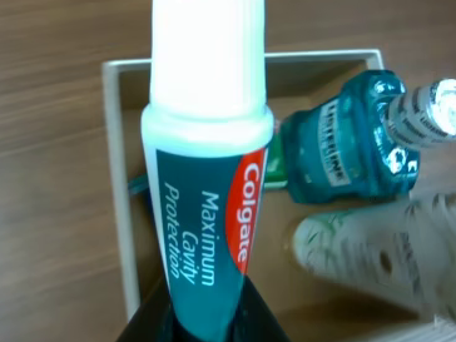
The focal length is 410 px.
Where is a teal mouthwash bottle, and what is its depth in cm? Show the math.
Position in the image: (353, 140)
Edges: (345, 84), (408, 189)
Apparent size = √((408 - 345)² + (189 - 84)²) = 122 px
Physical size ≈ 7.4 cm
Depth = focal length · physical size / apparent size = 410 · 7.4 / 122 = 24.9 cm
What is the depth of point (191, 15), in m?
0.058
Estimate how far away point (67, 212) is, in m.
0.313
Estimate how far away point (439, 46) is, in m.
0.425
